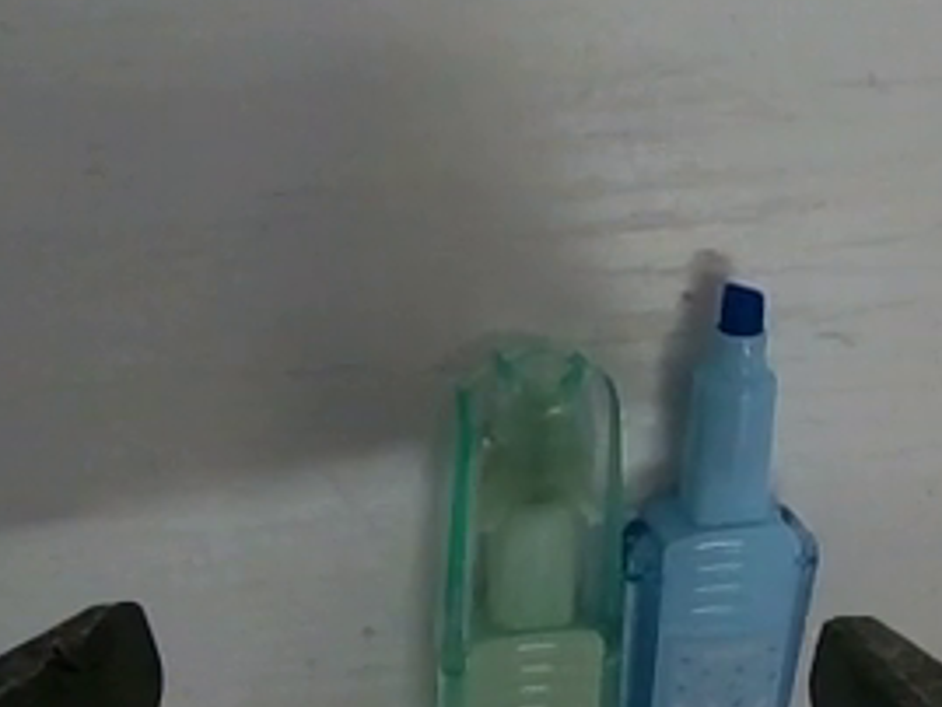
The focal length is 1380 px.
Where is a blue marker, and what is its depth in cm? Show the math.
Pixel: (719, 565)
Edge pixels: (632, 629), (800, 634)
Apparent size = sqrt((800 - 632)**2 + (634 - 629)**2) = 168 px
Real size ~ 2.3 cm
Distance from the camera = focal length * real size / apparent size = 1380 * 2.3 / 168 = 18.9 cm
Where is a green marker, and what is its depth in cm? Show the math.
Pixel: (534, 547)
Edge pixels: (443, 621), (618, 629)
Apparent size = sqrt((618 - 443)**2 + (629 - 621)**2) = 175 px
Real size ~ 2.3 cm
Distance from the camera = focal length * real size / apparent size = 1380 * 2.3 / 175 = 18.1 cm
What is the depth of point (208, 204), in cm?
15.5
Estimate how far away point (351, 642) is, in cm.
18.7
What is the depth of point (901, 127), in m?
0.170
